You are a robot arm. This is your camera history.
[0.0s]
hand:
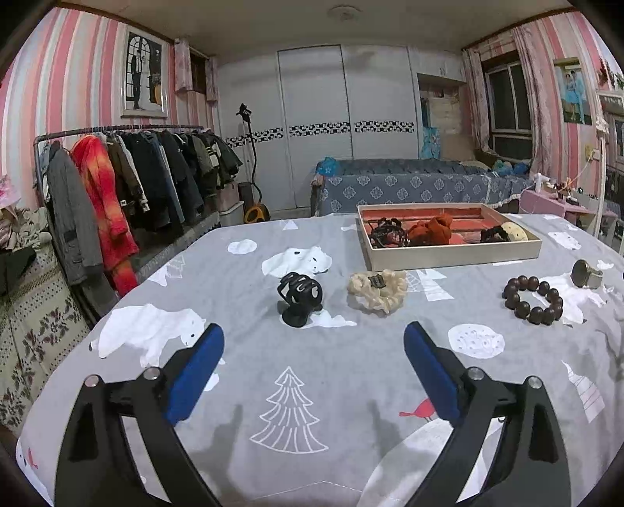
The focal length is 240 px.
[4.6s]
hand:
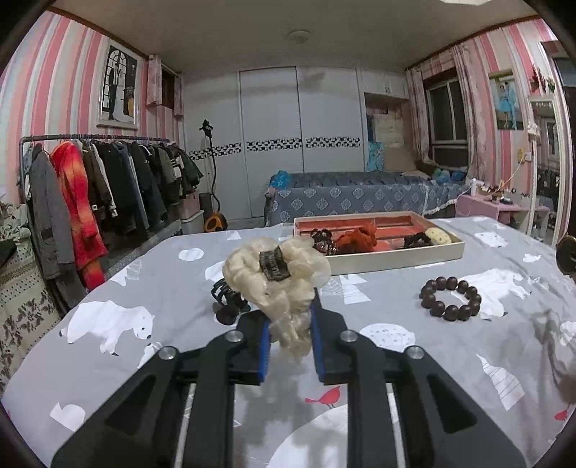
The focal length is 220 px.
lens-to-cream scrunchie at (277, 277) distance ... 0.10 m
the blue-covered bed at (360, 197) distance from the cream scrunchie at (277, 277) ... 1.59 m
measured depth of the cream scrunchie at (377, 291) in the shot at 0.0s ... 0.25 m
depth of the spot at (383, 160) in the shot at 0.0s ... 3.12 m
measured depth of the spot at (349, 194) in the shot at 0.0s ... 1.50 m
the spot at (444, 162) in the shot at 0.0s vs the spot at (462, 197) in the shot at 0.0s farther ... the spot at (444, 162) in the shot at 0.0s
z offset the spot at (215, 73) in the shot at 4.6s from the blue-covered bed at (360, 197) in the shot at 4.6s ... 1.23 m
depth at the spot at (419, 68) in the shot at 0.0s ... 2.49 m
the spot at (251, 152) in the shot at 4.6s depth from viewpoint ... 3.32 m
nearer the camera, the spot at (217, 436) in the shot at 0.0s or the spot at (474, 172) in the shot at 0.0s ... the spot at (217, 436) in the shot at 0.0s
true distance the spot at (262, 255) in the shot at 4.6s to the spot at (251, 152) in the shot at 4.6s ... 3.53 m
